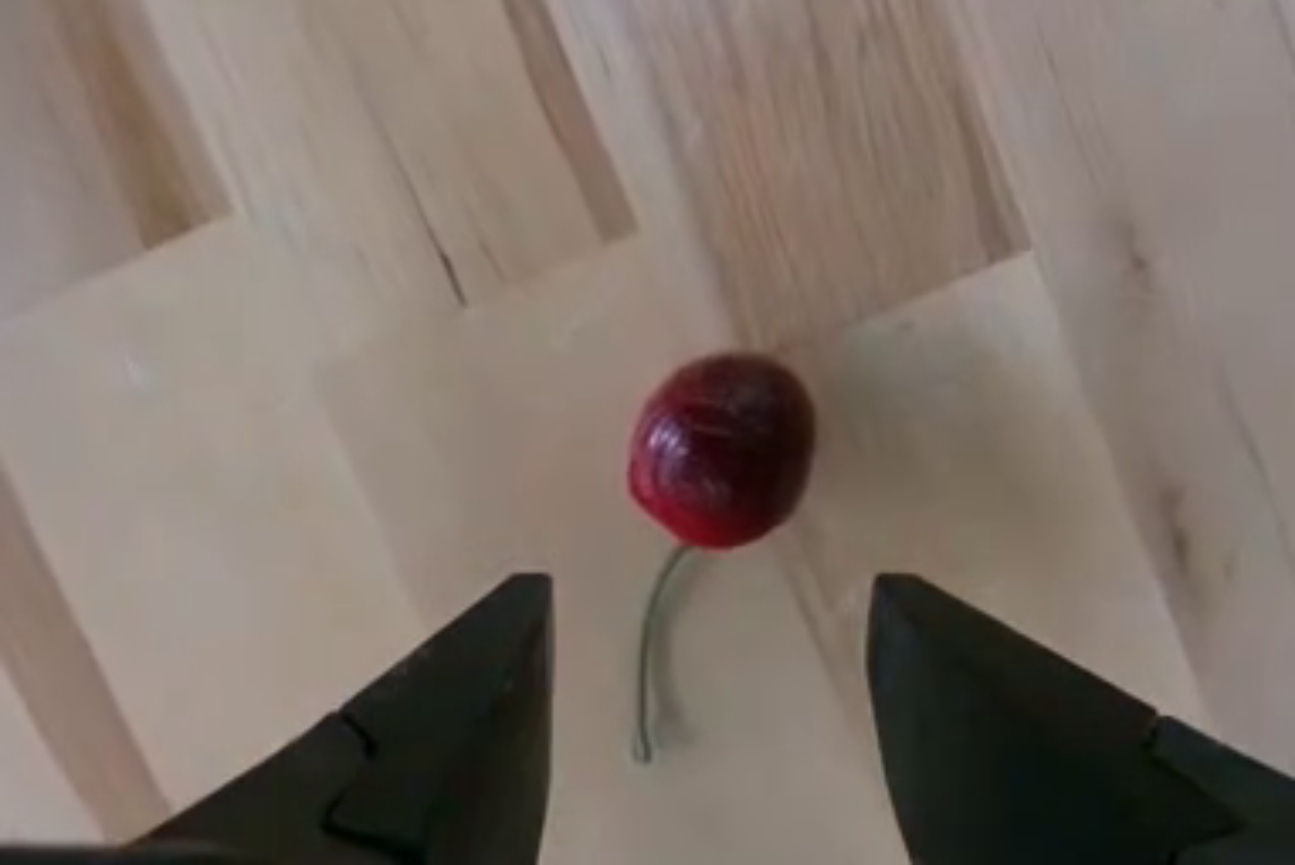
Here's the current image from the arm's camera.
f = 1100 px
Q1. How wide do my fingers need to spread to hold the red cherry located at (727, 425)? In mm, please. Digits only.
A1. 20

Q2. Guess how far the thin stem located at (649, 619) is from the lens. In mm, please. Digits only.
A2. 145

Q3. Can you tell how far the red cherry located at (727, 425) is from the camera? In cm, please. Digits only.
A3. 12.3

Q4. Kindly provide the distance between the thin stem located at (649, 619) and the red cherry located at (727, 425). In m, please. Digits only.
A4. 0.035

